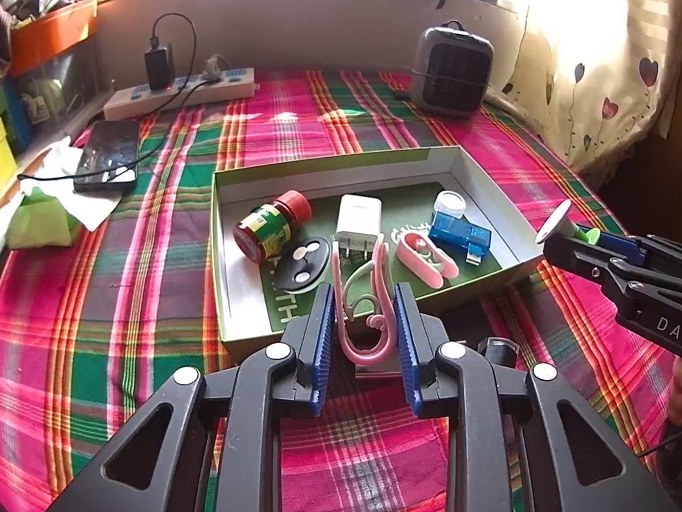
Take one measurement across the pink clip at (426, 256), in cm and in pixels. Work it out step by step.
Real size ≈ 2.6 cm
Edges: (413, 272), (436, 246)
Size in the image = sqrt((436 - 413)^2 + (272 - 246)^2) = 35 px
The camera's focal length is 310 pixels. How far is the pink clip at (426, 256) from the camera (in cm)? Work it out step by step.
Depth = focal length * real size / size in the image = 310 * 2.6 / 35 = 23.0 cm
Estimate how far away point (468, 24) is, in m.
0.527
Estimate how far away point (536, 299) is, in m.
0.218
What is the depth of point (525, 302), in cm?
21.5
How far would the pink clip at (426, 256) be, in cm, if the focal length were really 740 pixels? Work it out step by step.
Depth = focal length * real size / size in the image = 740 * 2.6 / 35 = 55.0 cm
